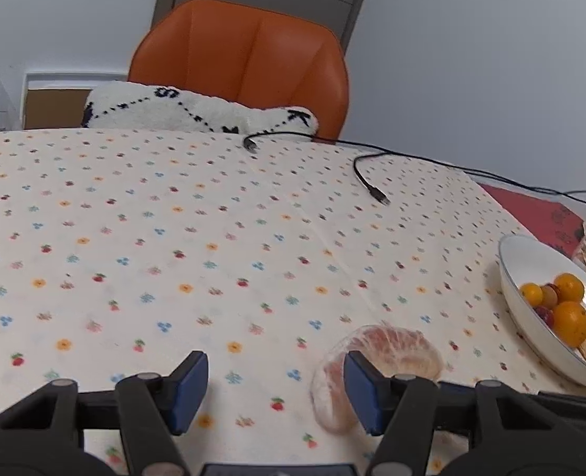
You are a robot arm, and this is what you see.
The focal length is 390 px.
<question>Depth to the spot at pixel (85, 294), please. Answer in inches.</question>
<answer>The distance from the camera to the spot at pixel (85, 294) is 7.7 inches.</answer>
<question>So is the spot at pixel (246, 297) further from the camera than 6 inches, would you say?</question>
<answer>Yep</answer>
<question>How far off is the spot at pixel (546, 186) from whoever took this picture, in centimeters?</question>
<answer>From where the picture was taken, the spot at pixel (546, 186) is about 90.4 centimeters away.</answer>
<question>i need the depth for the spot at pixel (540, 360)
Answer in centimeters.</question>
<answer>The spot at pixel (540, 360) has a depth from the camera of 26.5 centimeters.</answer>
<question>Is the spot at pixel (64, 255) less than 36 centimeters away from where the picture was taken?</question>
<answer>Yep</answer>
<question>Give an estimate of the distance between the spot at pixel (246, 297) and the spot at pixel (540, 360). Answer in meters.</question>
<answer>The 3D distance between the spot at pixel (246, 297) and the spot at pixel (540, 360) comes to 0.244 meters.</answer>
